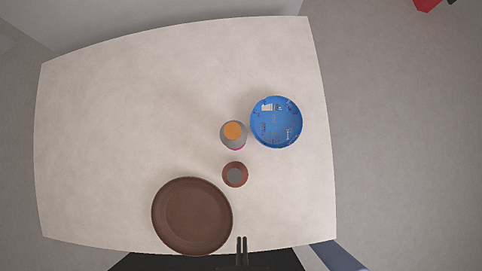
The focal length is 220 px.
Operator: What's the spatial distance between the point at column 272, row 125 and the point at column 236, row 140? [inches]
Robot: 7
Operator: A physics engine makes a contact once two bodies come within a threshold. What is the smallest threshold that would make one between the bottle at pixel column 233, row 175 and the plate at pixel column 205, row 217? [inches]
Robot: 1
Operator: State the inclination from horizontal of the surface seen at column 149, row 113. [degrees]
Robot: 0
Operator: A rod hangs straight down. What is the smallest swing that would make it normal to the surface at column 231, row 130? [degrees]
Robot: 0
